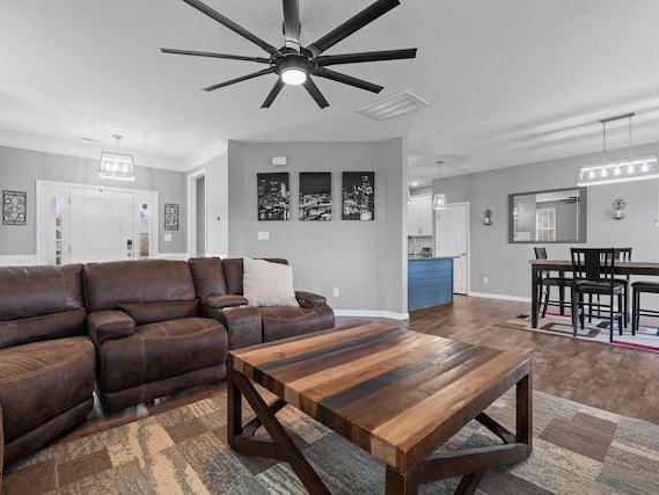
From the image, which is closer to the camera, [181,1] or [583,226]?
[181,1]

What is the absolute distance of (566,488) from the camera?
136 centimetres

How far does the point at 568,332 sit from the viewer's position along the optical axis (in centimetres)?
384

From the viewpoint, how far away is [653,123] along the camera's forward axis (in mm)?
4060

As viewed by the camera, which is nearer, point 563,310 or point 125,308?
point 125,308

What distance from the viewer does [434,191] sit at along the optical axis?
24.6 ft

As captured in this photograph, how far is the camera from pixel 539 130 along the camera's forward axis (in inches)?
173

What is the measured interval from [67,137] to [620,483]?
6.67 metres

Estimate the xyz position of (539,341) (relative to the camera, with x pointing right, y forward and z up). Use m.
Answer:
(2.28, 3.51, -1.02)

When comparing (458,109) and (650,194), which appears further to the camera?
(650,194)

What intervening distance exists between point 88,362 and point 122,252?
4.60 metres

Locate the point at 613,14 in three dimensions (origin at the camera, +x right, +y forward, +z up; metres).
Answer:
(1.93, 2.19, 1.58)

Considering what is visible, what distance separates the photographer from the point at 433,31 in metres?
2.41

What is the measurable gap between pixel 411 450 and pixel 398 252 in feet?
12.8

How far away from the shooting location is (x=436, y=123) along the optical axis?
13.8 feet

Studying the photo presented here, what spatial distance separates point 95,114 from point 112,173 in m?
0.73

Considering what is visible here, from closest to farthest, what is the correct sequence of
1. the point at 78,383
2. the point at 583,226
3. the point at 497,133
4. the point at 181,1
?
the point at 78,383 < the point at 181,1 < the point at 497,133 < the point at 583,226

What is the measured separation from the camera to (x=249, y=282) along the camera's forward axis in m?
3.10

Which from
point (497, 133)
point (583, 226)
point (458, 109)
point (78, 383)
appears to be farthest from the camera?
point (583, 226)

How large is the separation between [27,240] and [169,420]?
474cm

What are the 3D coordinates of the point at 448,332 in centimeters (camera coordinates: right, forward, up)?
(143, 390, -102)

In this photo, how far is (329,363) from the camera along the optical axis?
1476mm

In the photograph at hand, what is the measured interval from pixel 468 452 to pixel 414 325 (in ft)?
10.1
